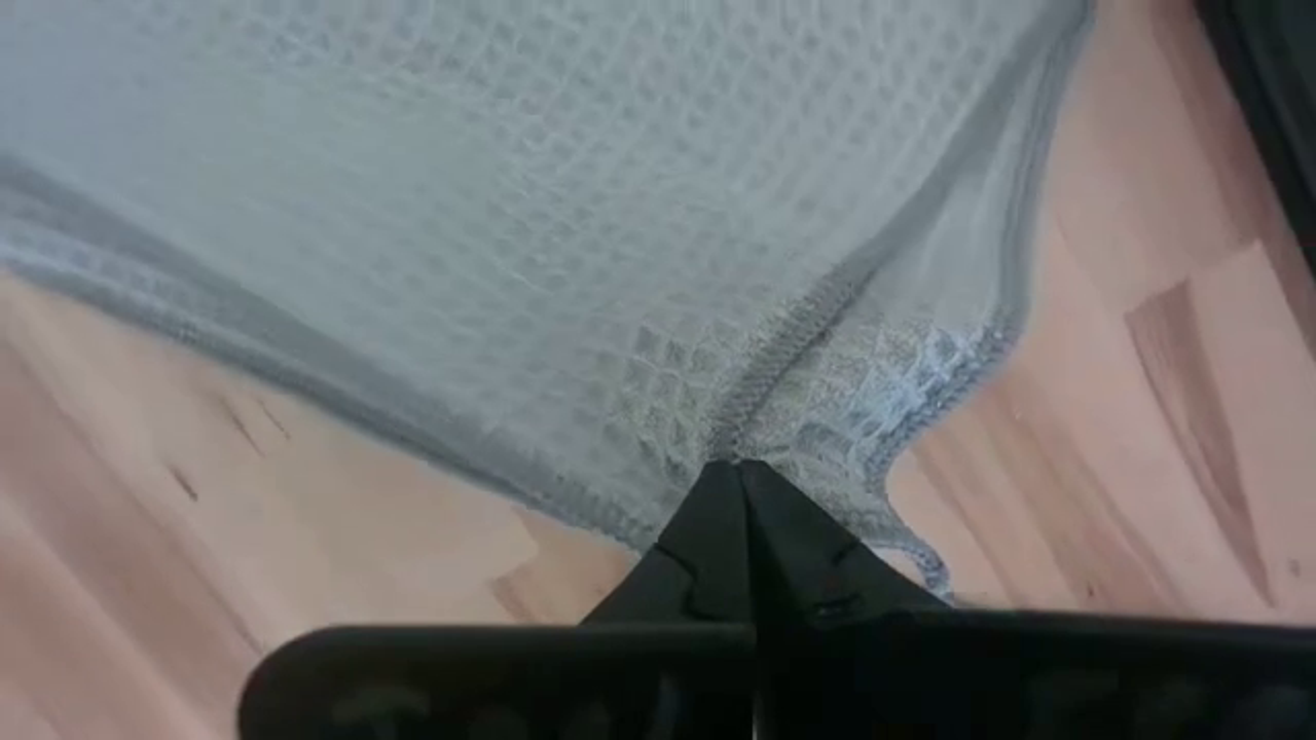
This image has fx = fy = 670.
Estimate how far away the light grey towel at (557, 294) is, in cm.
18.6
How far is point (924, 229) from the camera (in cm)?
17.3
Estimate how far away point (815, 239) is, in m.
0.174
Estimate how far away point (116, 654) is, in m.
0.212
